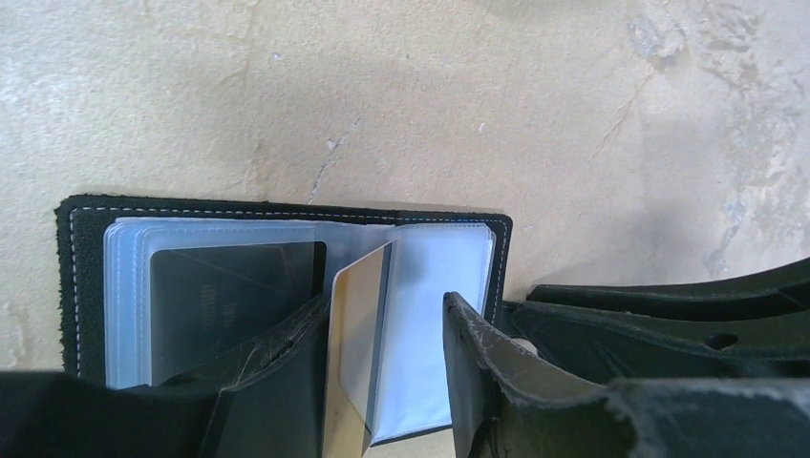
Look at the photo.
Prompt: How far are the fingers' ends from the dark card?
Response: roughly 0.054 m

